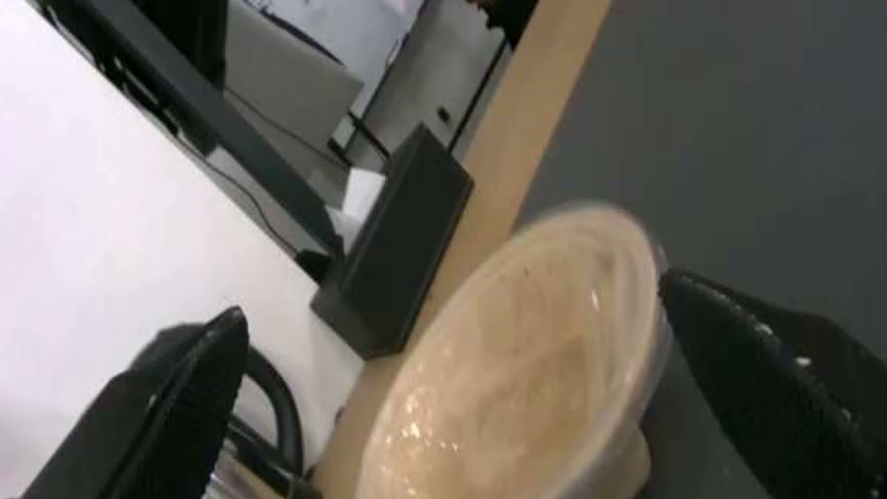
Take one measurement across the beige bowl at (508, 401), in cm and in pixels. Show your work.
Actual size: about 14.4 cm
Opposite edges: (423, 336), (632, 496)
Size in pixels = sqrt((632 - 423)^2 + (496 - 336)^2) = 263 px
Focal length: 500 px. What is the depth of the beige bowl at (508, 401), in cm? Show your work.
Depth = focal length * actual size / size in pixels = 500 * 14.4 / 263 = 27.4 cm
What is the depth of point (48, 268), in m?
0.539
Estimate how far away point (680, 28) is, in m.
0.398
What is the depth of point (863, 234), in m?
0.197
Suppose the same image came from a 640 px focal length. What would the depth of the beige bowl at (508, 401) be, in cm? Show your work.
Depth = focal length * actual size / size in pixels = 640 * 14.4 / 263 = 35.0 cm
